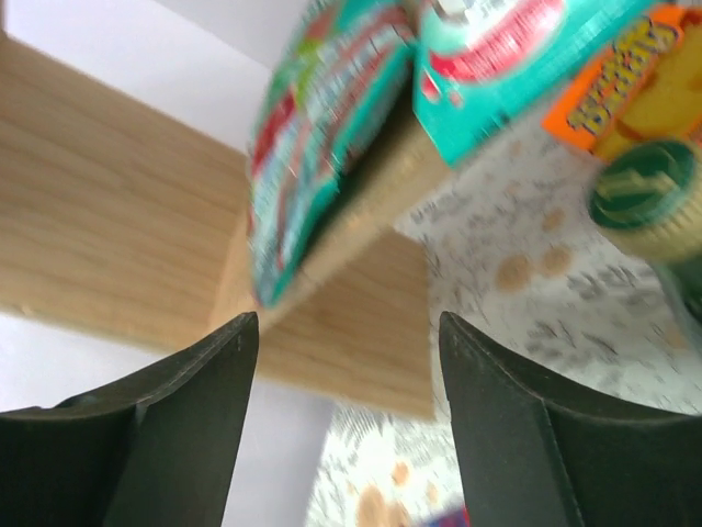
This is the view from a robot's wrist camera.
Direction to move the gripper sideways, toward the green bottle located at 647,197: right.
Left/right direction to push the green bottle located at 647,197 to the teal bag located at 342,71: left.
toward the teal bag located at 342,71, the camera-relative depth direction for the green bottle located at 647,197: farther
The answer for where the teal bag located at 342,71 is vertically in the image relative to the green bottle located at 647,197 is up.
